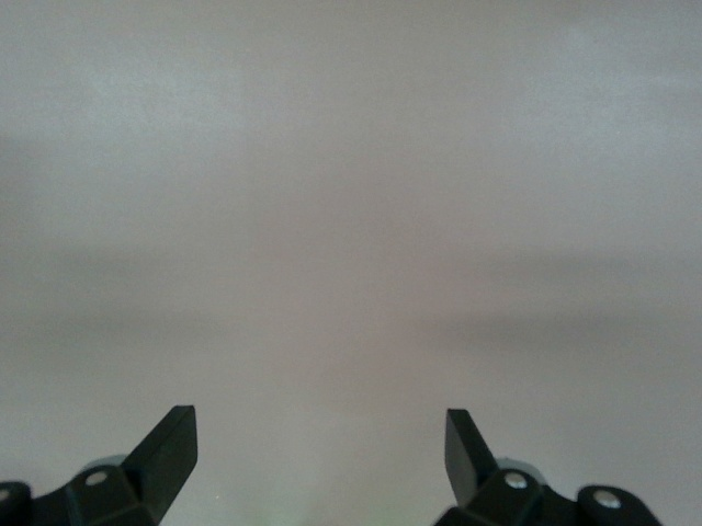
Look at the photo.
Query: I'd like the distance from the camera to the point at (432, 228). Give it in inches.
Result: 19.5 in
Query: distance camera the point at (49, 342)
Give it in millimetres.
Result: 541 mm
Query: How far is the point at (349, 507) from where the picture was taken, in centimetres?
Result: 57.8 cm
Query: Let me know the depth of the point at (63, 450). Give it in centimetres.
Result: 57.2 cm
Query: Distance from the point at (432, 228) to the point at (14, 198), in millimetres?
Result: 501 mm
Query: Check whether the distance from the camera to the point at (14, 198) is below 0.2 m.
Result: No
